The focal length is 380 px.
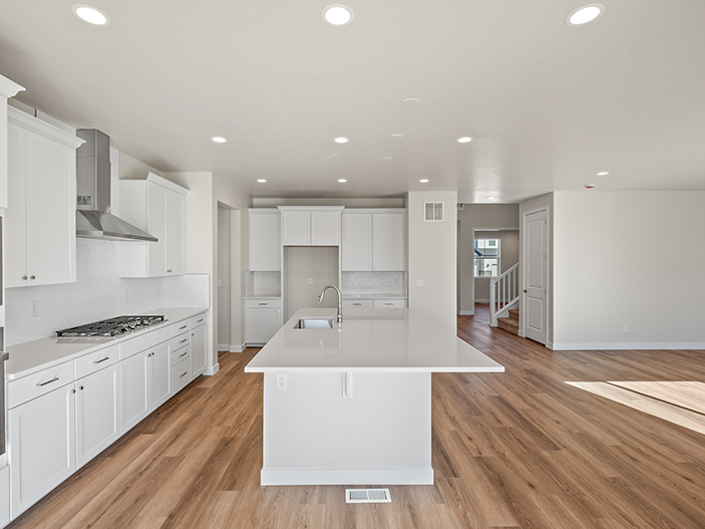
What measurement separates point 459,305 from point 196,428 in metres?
8.28

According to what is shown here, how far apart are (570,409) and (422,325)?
180cm

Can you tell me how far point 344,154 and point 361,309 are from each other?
1.69 meters

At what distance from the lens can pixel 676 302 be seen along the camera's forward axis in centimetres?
628

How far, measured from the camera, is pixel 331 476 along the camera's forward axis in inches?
96.2

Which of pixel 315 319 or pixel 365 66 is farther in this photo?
pixel 315 319

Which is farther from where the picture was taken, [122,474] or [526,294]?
[526,294]

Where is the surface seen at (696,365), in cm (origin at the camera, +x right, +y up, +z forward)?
(465, -137, 533)

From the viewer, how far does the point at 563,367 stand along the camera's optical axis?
17.1 ft

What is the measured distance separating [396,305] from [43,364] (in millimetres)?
4615

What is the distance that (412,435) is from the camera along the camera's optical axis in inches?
97.3

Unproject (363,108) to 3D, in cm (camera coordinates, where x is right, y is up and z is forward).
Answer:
(8, 112, 278)

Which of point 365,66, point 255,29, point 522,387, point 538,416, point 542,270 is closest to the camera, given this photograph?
point 255,29

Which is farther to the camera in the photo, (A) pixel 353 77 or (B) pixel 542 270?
(B) pixel 542 270

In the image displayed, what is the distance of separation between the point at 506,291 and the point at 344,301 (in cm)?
520

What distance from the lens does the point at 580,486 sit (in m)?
2.47

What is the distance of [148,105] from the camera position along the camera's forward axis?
270 cm

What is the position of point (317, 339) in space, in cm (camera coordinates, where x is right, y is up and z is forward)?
(-25, -52, 265)

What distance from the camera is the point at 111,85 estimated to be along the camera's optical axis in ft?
7.81

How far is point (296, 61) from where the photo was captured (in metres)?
2.12

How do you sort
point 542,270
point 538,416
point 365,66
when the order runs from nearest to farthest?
1. point 365,66
2. point 538,416
3. point 542,270

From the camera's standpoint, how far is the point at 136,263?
3828 millimetres

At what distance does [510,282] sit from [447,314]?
3.96 m
